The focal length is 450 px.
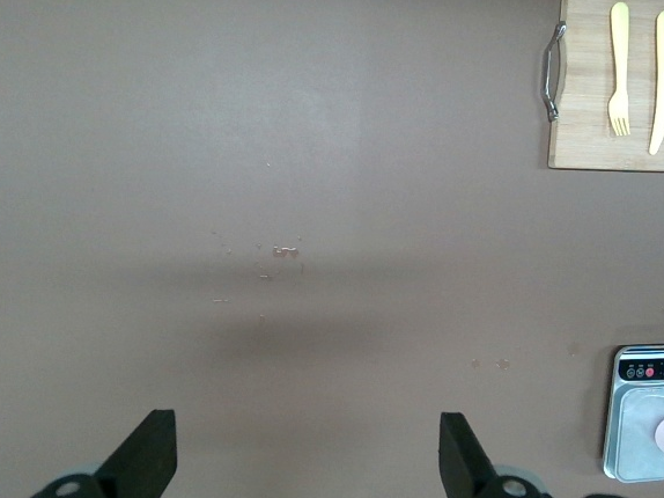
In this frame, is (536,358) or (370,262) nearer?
(370,262)

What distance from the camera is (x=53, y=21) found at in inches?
19.78

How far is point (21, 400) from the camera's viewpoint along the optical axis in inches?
22.15

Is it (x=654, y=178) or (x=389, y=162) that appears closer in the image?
(x=389, y=162)

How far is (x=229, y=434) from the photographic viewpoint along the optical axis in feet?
1.958

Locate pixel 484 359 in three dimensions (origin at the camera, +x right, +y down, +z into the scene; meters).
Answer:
(0.212, 0.154, 0.617)

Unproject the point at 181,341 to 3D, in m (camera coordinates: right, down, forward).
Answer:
(-0.192, 0.117, 0.571)

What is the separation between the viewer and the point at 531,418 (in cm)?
63.9

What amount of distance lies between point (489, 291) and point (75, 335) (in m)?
0.537

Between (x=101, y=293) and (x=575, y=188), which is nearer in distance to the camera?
(x=101, y=293)

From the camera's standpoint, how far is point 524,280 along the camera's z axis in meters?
0.606

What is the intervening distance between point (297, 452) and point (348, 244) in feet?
0.964

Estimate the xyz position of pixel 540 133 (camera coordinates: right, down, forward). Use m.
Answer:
(0.271, -0.149, 0.576)

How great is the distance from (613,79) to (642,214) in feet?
0.617

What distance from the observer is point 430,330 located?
1.978 ft

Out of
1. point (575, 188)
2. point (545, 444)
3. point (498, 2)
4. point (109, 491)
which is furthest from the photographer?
point (545, 444)

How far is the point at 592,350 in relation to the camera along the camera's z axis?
63.2 cm

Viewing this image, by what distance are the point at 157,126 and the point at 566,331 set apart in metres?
0.603

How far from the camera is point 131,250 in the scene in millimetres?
549

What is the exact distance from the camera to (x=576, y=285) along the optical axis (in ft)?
2.017

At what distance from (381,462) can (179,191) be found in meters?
0.456

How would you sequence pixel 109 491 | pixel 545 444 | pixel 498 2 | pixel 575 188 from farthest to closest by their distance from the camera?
pixel 545 444 > pixel 575 188 > pixel 498 2 > pixel 109 491

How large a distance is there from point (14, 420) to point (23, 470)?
0.228ft
